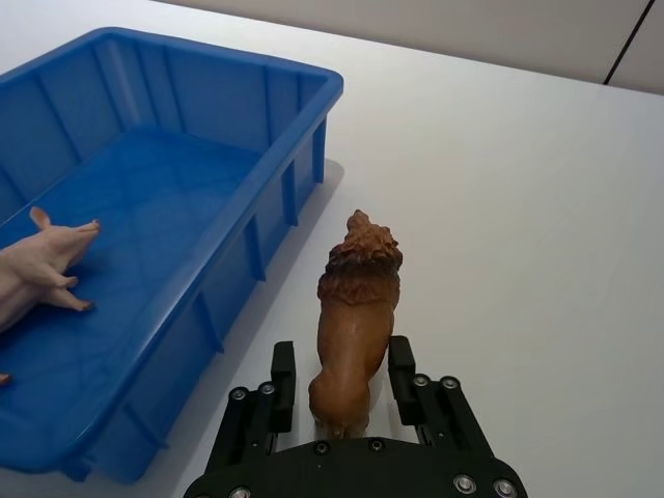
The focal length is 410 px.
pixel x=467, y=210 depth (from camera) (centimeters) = 28.1
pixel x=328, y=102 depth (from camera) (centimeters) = 23.2
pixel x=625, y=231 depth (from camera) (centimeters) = 27.3
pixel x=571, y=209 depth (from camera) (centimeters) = 28.6
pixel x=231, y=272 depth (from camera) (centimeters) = 18.7
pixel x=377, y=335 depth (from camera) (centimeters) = 15.7
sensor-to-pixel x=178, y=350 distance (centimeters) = 15.8
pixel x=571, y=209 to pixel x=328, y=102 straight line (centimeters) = 18.8
